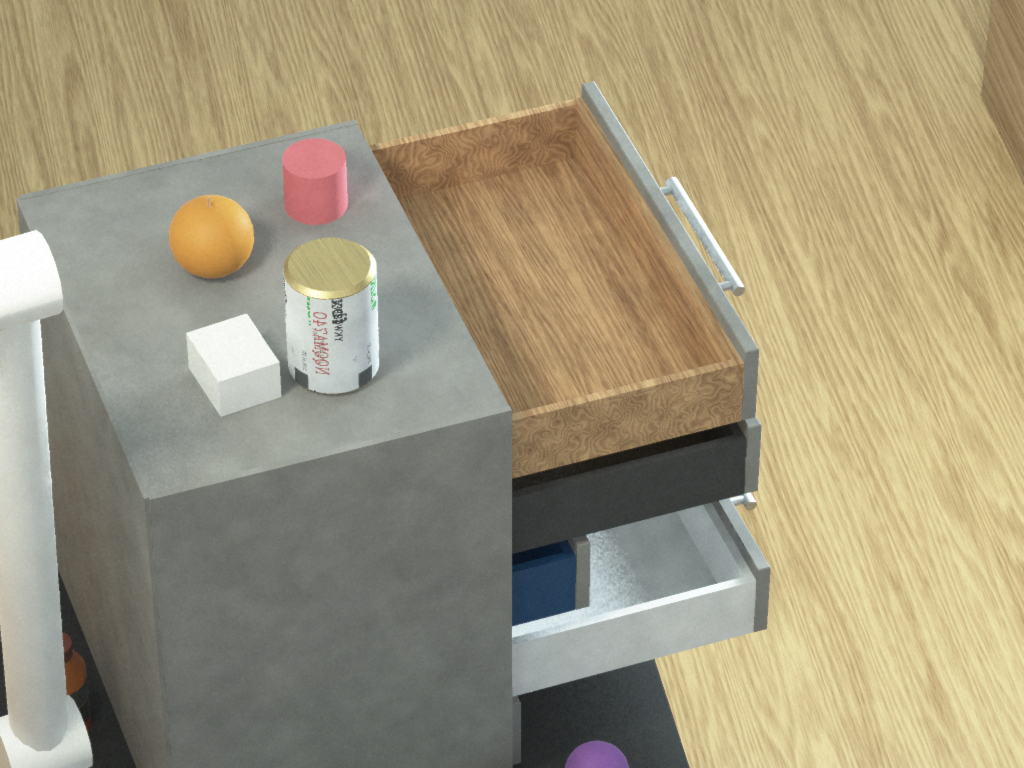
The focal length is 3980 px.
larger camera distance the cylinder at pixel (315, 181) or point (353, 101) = point (353, 101)
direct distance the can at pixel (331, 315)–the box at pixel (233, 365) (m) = 0.09
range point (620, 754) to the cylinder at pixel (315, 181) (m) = 0.57
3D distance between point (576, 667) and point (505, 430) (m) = 0.32
